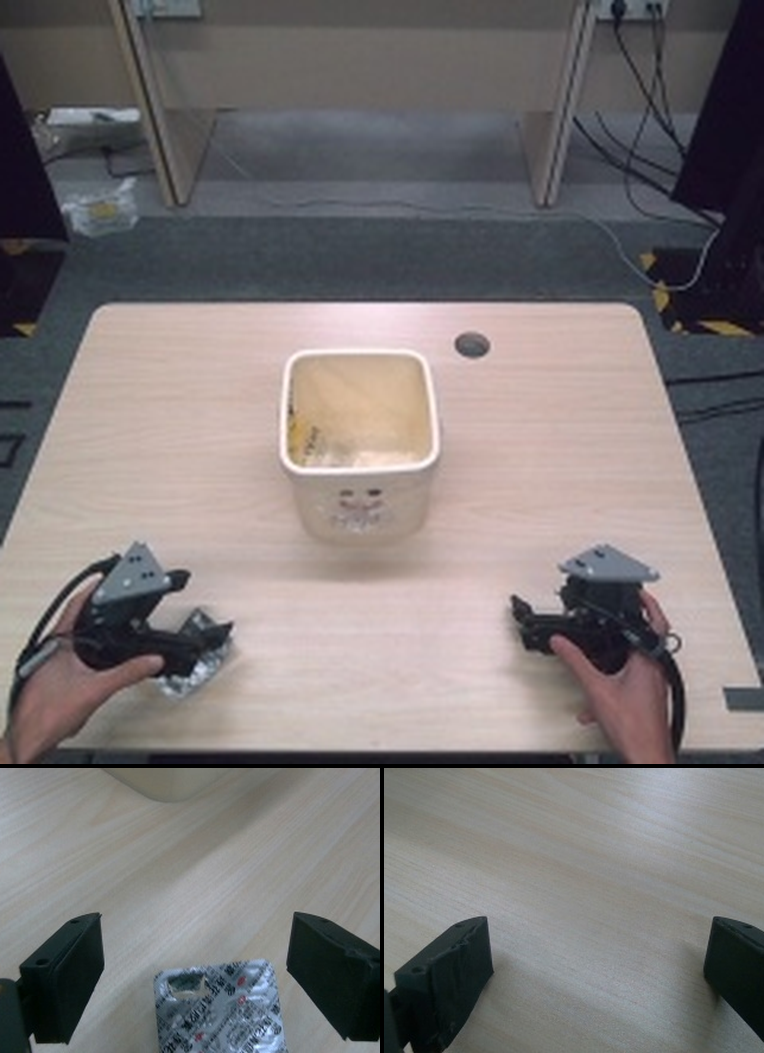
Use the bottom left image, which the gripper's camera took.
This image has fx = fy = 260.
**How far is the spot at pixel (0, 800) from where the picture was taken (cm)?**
The camera sees the spot at pixel (0, 800) at a depth of 18.4 cm.

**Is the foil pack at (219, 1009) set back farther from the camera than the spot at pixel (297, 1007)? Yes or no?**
No

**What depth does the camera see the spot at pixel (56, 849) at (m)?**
The depth of the spot at pixel (56, 849) is 0.167 m.

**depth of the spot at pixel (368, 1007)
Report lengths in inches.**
Measured from the camera, the spot at pixel (368, 1007) is 2.7 in away.

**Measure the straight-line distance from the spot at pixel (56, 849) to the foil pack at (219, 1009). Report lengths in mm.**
The distance from the spot at pixel (56, 849) to the foil pack at (219, 1009) is 143 mm.

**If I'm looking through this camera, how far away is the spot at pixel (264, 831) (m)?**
In camera coordinates, the spot at pixel (264, 831) has a depth of 0.198 m.

